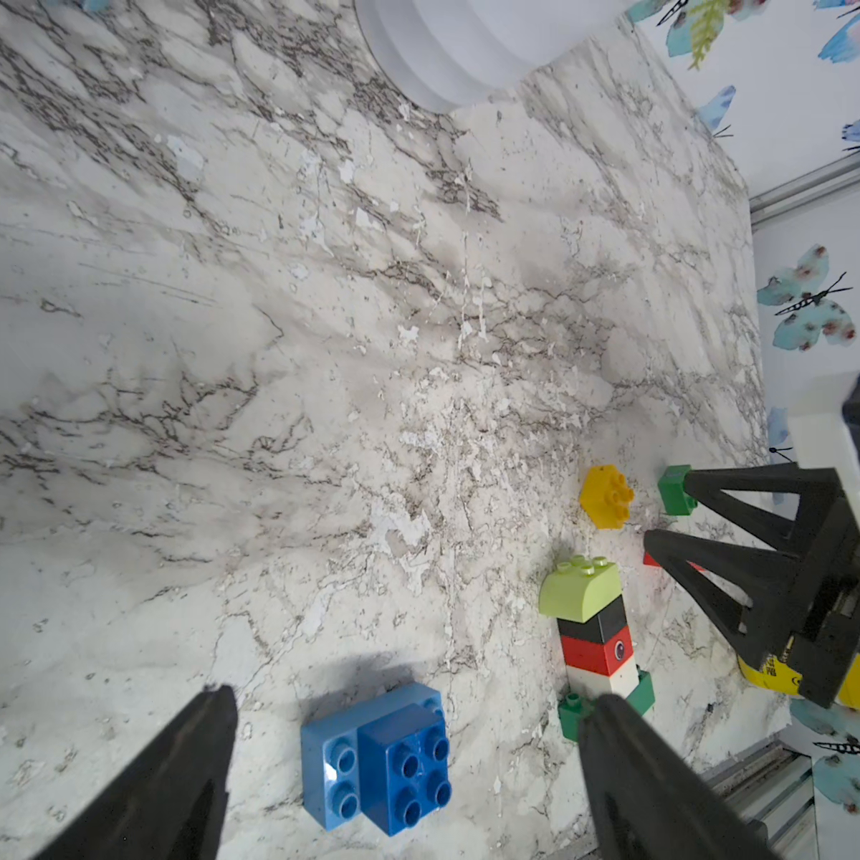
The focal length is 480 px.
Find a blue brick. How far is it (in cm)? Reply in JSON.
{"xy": [405, 744], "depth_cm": 19.1}
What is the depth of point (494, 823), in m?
0.268
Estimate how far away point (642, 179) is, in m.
0.495
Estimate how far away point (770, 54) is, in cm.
55.6
